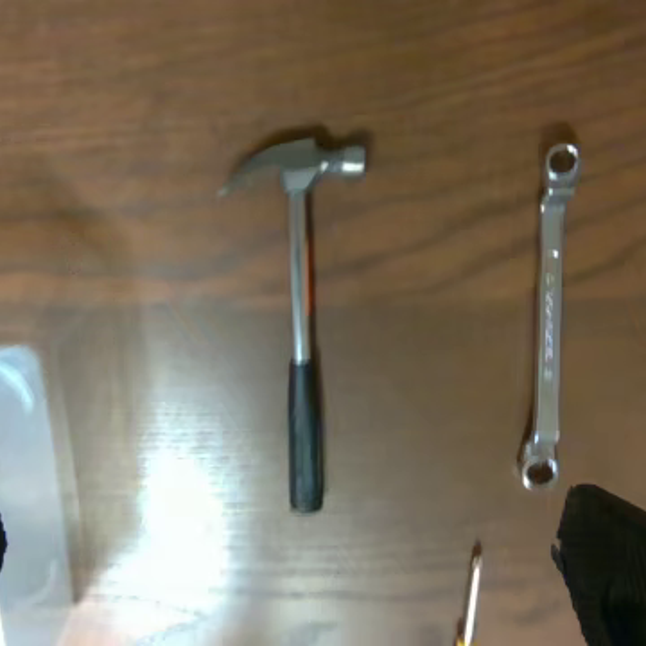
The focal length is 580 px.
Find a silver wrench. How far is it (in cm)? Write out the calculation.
Pixel: (560, 164)
Endpoints: (537, 487), (563, 144)
Size in the image = √((563 − 537)² + (487 − 144)²) = 344 px
True size ≈ 16.7 cm
Depth = focal length × true size / size in the image = 580 × 16.7 / 344 = 28.2 cm
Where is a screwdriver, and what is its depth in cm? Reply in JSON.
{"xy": [478, 553], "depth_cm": 30.6}
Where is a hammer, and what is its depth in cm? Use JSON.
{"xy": [305, 162], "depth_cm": 25.6}
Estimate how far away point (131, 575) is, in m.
0.324
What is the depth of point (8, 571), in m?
0.330
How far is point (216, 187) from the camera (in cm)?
27.5
